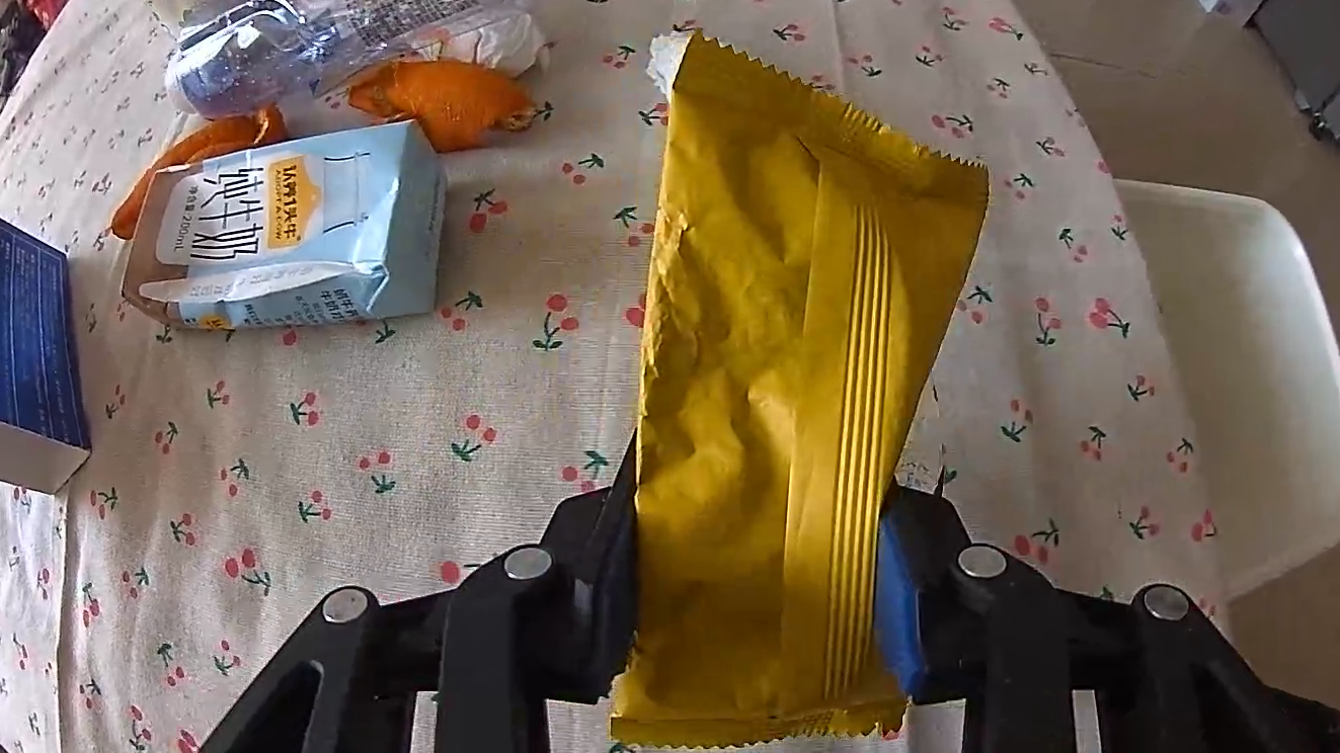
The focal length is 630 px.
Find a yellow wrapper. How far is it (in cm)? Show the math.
Pixel: (799, 353)
Opposite edges: (640, 387), (912, 420)
Span in the image = √((912 - 640)² + (420 - 387)²) = 274 px
Actual span ≈ 4.4 cm
Depth = focal length · actual span / span in the image = 630 · 4.4 / 274 = 10.1 cm
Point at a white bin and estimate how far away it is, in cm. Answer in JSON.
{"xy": [1265, 373], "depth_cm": 32.4}
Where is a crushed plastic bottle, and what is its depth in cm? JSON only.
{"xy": [364, 9], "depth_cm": 14.3}
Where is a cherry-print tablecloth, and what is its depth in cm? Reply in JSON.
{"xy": [364, 434], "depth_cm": 15.0}
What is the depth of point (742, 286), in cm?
10.2
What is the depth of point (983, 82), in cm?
24.2
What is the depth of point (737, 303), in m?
0.102
